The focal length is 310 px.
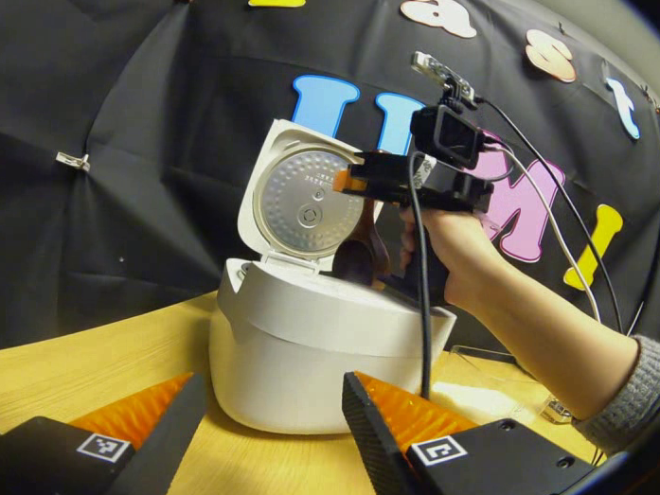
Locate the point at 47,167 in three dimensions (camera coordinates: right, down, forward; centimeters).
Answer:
(-62.8, -21.0, 43.9)

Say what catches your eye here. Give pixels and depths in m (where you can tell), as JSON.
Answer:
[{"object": "wooden table", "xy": [70, 365], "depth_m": 0.203}, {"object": "wooden spoon", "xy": [359, 252]}]

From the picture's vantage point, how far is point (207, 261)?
2.713 feet

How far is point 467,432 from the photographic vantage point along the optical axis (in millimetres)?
76

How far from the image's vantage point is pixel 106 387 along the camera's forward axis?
207mm

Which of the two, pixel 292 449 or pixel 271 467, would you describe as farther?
pixel 292 449

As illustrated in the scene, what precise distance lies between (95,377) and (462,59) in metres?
1.049

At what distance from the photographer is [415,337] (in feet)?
0.880

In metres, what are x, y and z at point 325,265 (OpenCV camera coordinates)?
(-0.008, 0.039, 0.572)

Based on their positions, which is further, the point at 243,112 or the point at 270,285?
the point at 243,112

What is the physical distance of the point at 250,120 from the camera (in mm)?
705

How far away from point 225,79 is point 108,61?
0.347 m

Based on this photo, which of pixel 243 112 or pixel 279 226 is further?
pixel 243 112

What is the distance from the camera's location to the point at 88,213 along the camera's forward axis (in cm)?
60.0

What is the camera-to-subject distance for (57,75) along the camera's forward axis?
1.176 ft

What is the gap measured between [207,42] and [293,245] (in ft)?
2.479

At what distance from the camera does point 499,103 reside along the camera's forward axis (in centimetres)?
64.3

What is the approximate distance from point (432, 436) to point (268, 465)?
21.4 centimetres
